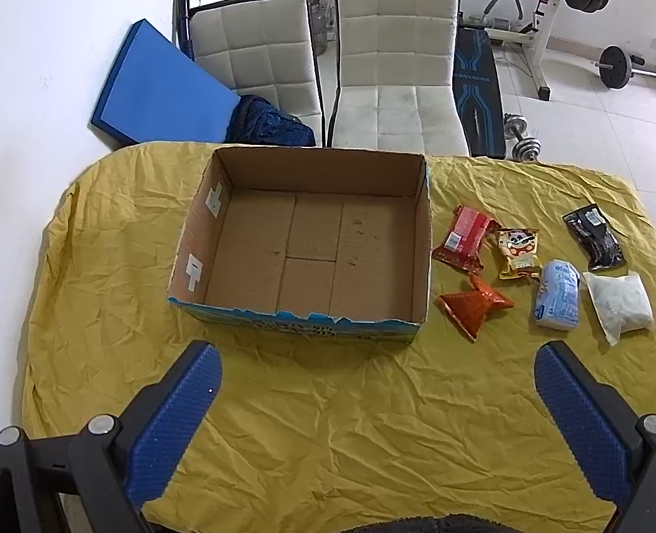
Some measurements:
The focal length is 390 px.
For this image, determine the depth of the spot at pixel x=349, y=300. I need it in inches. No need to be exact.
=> 22 inches
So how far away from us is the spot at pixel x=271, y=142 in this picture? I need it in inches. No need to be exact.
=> 41 inches
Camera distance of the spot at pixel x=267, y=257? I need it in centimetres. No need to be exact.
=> 60 centimetres
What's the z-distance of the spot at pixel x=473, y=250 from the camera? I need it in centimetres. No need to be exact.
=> 55 centimetres
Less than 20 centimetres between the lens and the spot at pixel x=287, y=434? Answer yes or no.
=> no
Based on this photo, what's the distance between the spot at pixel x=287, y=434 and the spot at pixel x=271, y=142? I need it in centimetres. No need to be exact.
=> 81 centimetres
